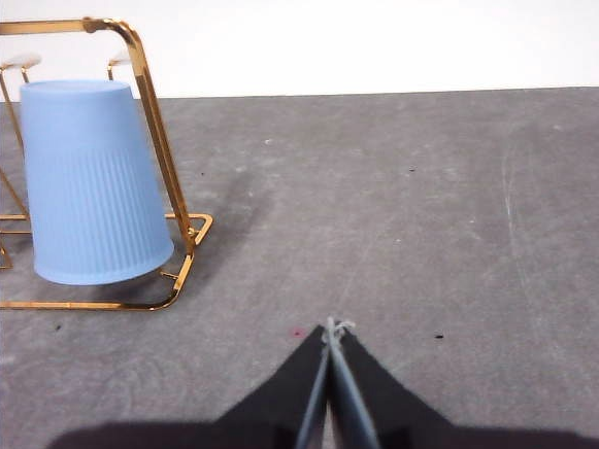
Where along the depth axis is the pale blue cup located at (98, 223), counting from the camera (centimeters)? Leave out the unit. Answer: 26.3
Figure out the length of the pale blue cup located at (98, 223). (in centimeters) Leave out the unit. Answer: 11.3
